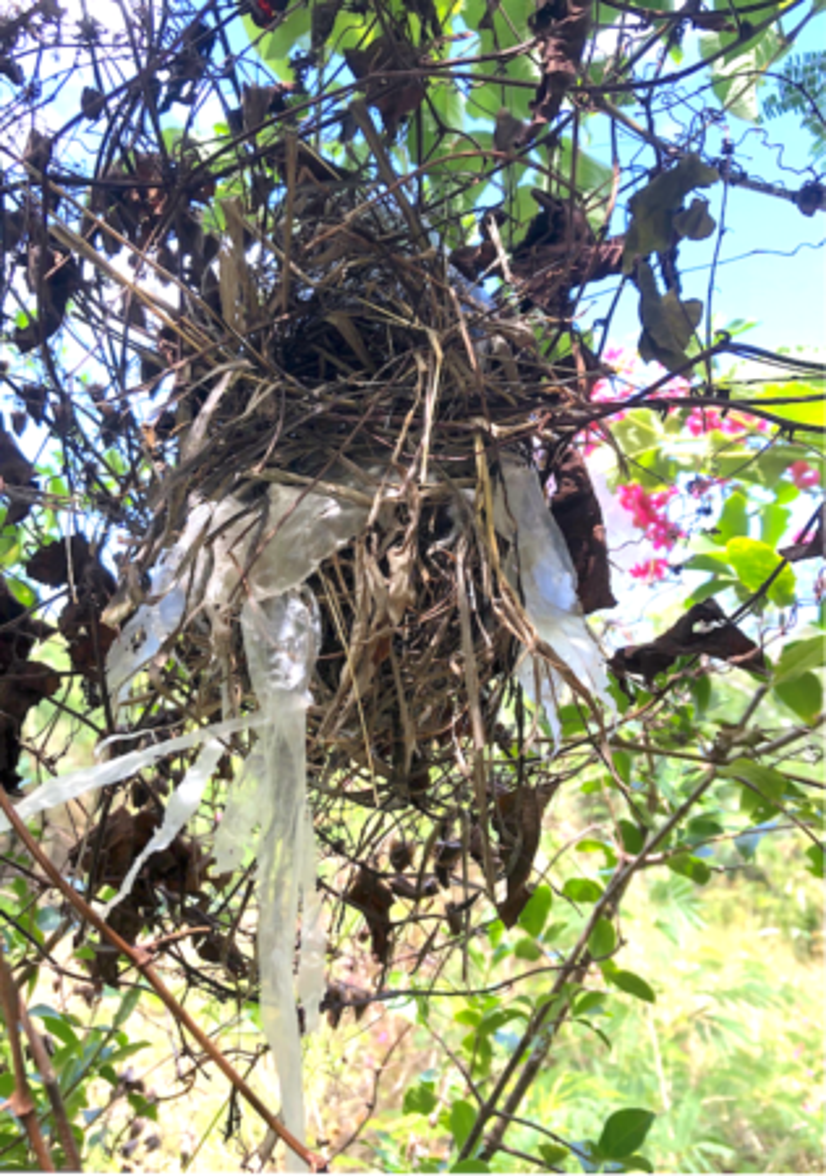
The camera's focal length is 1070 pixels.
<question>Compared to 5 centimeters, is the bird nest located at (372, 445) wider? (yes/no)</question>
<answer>Yes</answer>
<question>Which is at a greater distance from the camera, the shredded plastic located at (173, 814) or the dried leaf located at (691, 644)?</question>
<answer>The dried leaf</answer>
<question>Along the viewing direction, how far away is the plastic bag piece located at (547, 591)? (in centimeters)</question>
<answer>31.3 centimeters</answer>
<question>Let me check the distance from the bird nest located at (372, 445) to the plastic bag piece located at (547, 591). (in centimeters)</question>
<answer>6.7 centimeters</answer>
